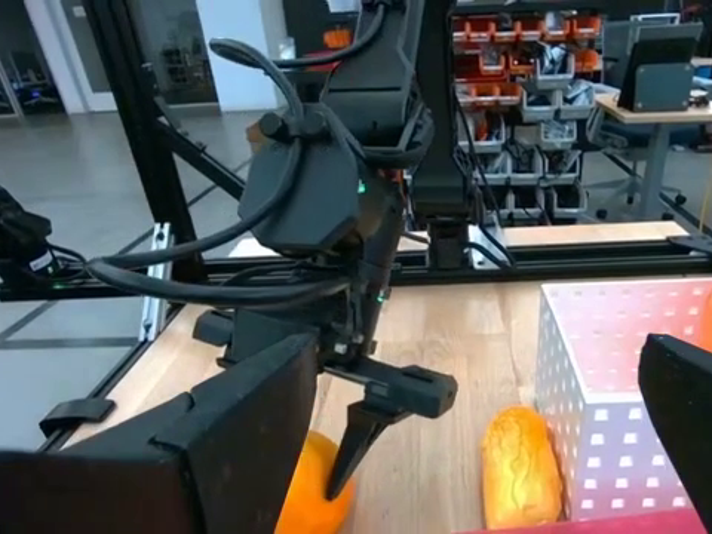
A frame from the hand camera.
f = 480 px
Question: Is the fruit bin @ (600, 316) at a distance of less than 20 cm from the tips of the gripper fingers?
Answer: No.

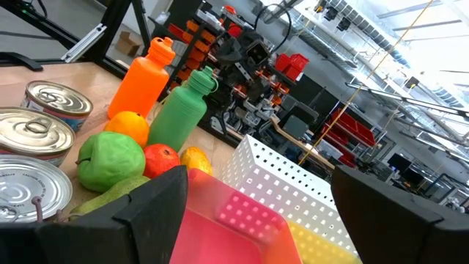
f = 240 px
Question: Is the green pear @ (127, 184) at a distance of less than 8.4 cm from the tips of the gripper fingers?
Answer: No.

